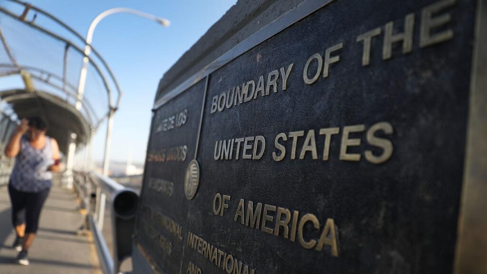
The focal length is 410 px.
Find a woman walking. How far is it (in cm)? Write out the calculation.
Pixel: (29, 180)
Edges: (22, 263), (35, 117)
Size in pixels = sqrt((35 - 22)**2 + (263 - 117)**2) = 147 px
Real size ~ 151.0 cm
Depth = focal length * real size / size in pixels = 410 * 151.0 / 147 = 421.2 cm
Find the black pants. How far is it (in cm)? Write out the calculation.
Pixel: (26, 208)
Edges: (25, 192), (28, 232)
Size in pixels = sqrt((28 - 25)**2 + (232 - 192)**2) = 40 px
Real size ~ 41.7 cm
Depth = focal length * real size / size in pixels = 410 * 41.7 / 40 = 427.4 cm
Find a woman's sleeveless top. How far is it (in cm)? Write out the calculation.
Pixel: (33, 167)
Edges: (26, 191), (45, 136)
Size in pixels = sqrt((45 - 26)**2 + (191 - 136)**2) = 58 px
Real size ~ 59.6 cm
Depth = focal length * real size / size in pixels = 410 * 59.6 / 58 = 421.3 cm
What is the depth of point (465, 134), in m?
1.489
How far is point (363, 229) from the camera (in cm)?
163.8
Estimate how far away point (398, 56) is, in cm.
163.4
